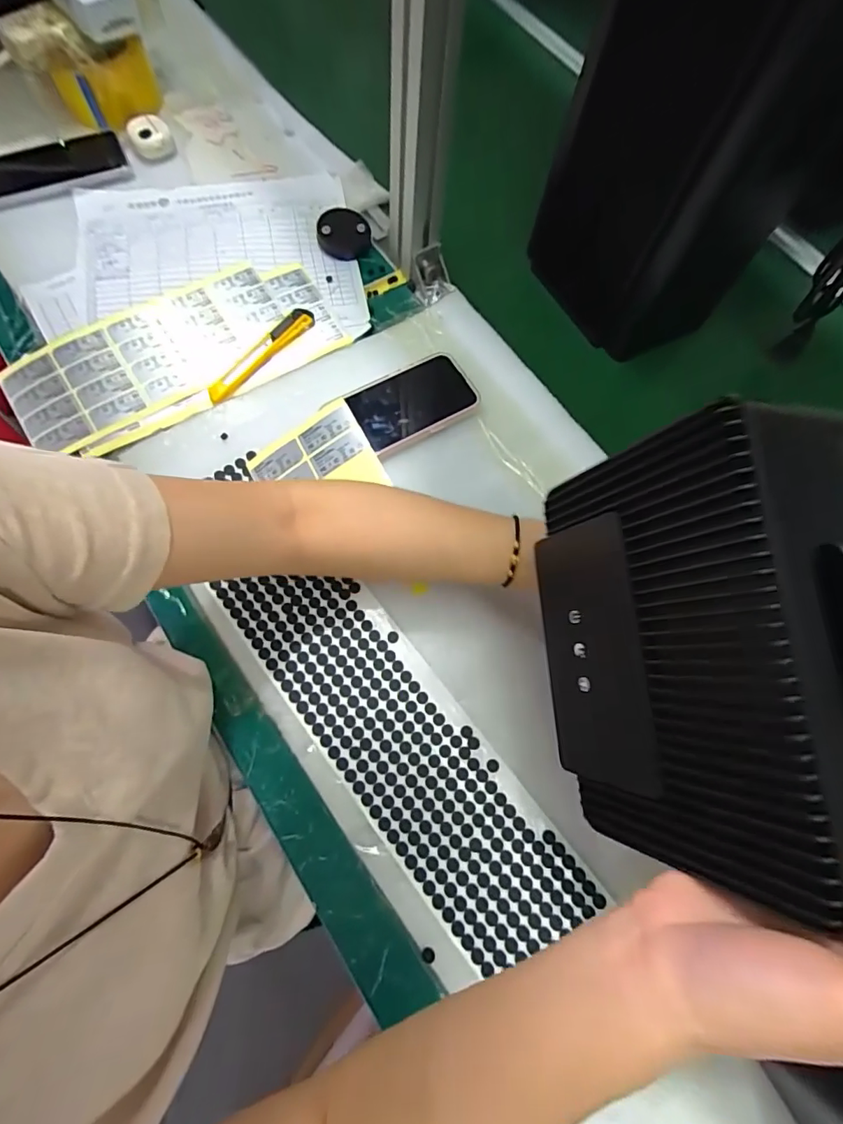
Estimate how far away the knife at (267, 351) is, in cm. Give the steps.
Opposite edges: (209, 399), (311, 312)
True size across the line of sight ~ 13.9 cm
Size in pixels = sqrt((311 - 209)**2 + (399 - 312)**2) = 134 px
Focal length ~ 490 px
Distance from the camera = focal length * true size / size in pixels = 490 * 13.9 / 134 = 50.8 cm
